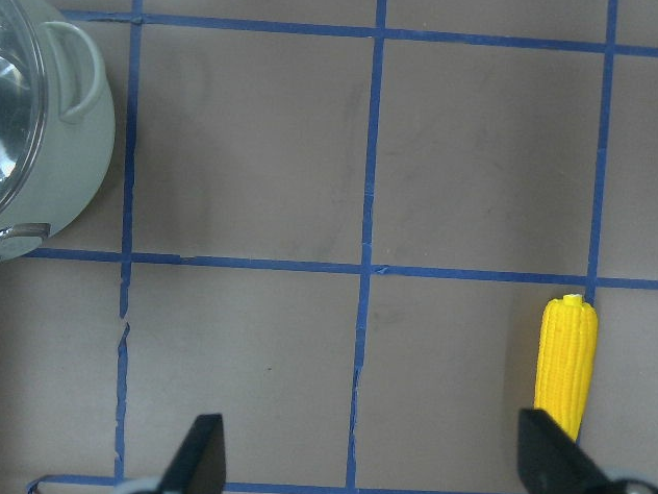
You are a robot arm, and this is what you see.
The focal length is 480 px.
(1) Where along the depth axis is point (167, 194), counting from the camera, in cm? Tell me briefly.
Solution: Relative to the camera, point (167, 194) sits at a depth of 49.2 cm.
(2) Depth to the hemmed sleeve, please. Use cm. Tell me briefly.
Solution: This photo doesn't show any hemmed sleeve.
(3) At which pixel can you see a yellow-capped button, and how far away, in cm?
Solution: I can't find the yellow-capped button in this picture.
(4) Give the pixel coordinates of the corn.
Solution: (565, 362)
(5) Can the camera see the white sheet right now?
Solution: No.
